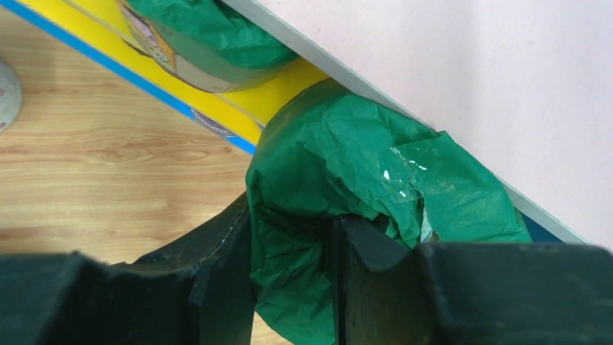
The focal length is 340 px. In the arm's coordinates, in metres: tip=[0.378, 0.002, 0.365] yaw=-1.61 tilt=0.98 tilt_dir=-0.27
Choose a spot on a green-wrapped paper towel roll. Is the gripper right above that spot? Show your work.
Green-wrapped paper towel roll: at (348, 158)
Spot straight below the gripper: (295, 195)
Offset right in the image ≈ 0.003 m
Offset up in the image ≈ 0.013 m
Image right, in the arm's axes = (cos(yaw), sin(yaw)) = (cos(-1.61), sin(-1.61)) = (-0.039, -0.999)
Image up, in the arm's axes = (-sin(yaw), cos(yaw)) = (0.999, -0.039)
Move = offset right × image right + offset up × image up = 0.003 × (-0.039, -0.999) + 0.013 × (0.999, -0.039) = (0.013, -0.004) m
Goal = tip + move = (0.378, 0.002) + (0.013, -0.004) = (0.391, -0.002) m
Length of the move = √(0.013² + (-0.004)²) = 0.014 m
Lined up (within 0.02 m)? 0.014 < 0.02, so yes
